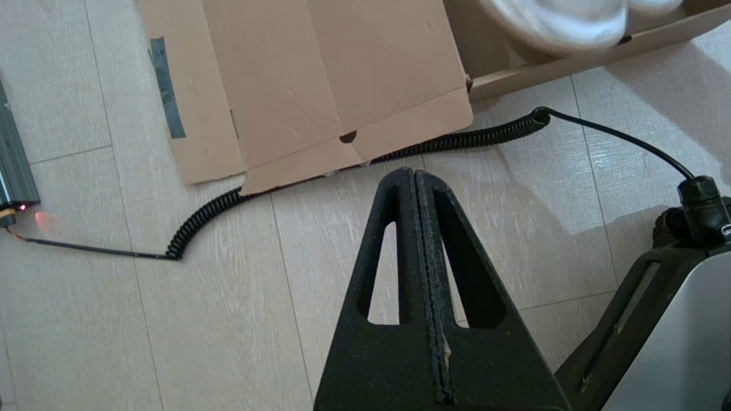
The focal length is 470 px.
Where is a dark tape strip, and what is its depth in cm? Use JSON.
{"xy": [157, 45], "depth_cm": 66.9}
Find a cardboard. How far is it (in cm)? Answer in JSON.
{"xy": [311, 78], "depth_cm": 60.3}
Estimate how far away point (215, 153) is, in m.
0.659
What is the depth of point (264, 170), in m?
0.637
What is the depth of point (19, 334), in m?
0.693
